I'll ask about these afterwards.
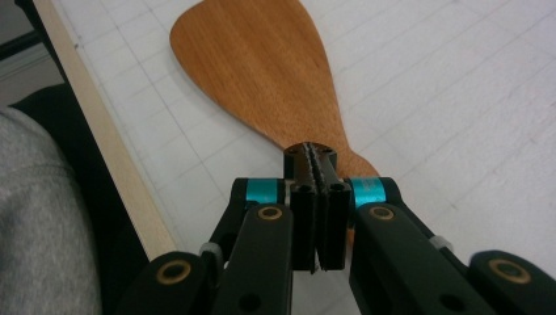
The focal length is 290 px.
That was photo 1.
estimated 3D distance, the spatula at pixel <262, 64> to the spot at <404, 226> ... 0.105 m.
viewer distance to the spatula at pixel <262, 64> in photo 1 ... 0.140 m.
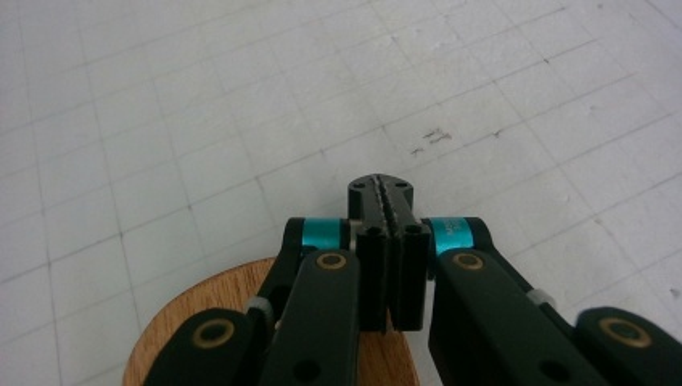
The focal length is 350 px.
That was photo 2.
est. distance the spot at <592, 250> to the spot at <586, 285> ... 0.012 m.
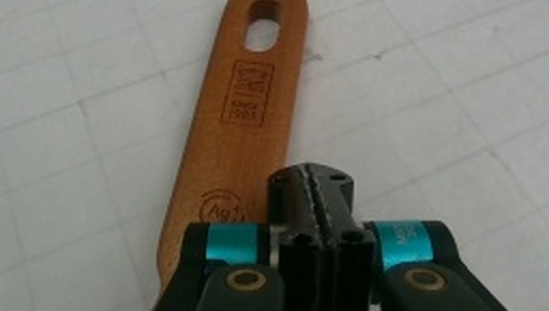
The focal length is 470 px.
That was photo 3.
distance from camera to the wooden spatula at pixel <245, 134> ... 0.115 m.
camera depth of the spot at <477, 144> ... 0.126 m.
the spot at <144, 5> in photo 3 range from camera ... 0.148 m.
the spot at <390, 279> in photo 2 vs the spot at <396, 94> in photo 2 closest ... The spot at <390, 279> in photo 2.
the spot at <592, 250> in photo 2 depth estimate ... 0.108 m.
